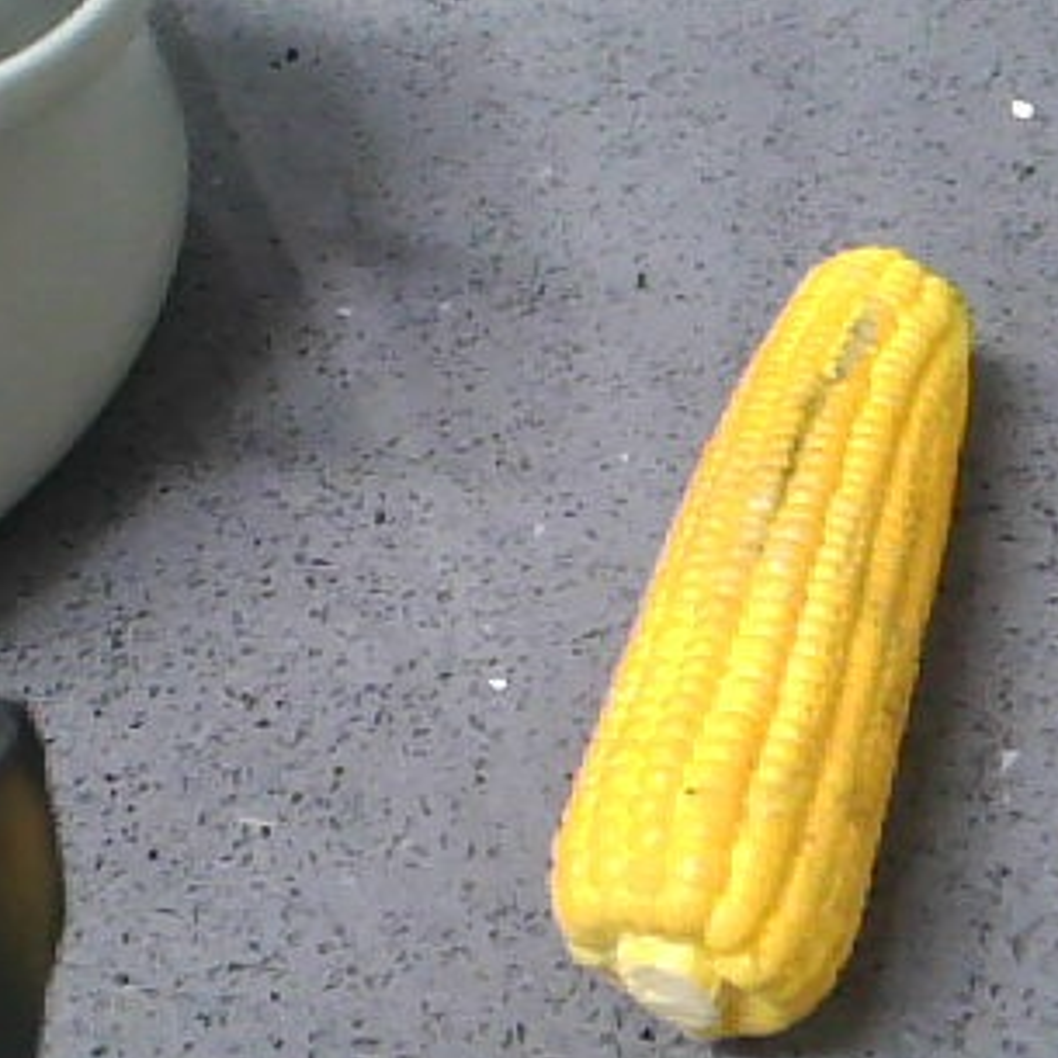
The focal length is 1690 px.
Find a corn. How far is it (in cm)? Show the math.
Position in the image: (733, 785)
Edge pixels: (647, 597), (915, 681)
Apparent size = √((915 − 647)² + (681 − 597)²) = 281 px
Real size ≈ 4.7 cm
Distance from the camera = focal length × real size / apparent size = 1690 × 4.7 / 281 = 28.3 cm
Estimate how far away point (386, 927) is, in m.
0.303
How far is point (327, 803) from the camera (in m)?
0.322
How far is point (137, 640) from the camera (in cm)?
35.5
